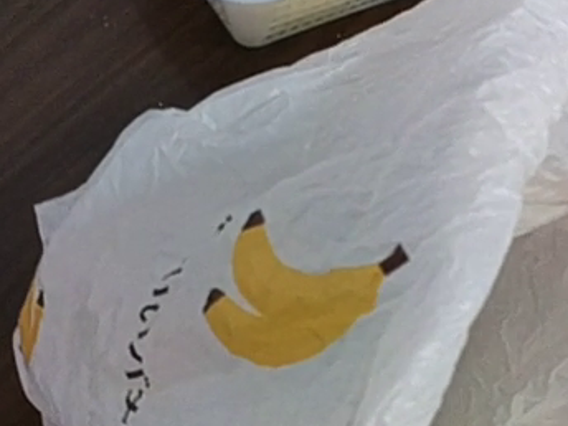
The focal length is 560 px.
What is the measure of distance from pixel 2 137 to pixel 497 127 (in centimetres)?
36.0

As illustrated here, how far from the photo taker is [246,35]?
0.39 m

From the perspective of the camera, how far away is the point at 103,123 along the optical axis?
1.243 ft

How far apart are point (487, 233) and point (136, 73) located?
34.6 cm

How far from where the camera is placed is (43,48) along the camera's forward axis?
0.40 meters

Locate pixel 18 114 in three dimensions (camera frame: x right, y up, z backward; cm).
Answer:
(-19.6, 7.4, -37.7)

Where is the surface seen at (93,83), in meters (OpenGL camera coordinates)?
(-0.142, 0.097, -0.391)

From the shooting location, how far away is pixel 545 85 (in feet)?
0.39

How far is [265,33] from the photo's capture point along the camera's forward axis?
1.260 feet

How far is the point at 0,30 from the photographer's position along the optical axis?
1.329 ft

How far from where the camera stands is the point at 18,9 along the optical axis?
41.4 centimetres

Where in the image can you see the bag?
(321, 243)

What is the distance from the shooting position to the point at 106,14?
16.39 inches
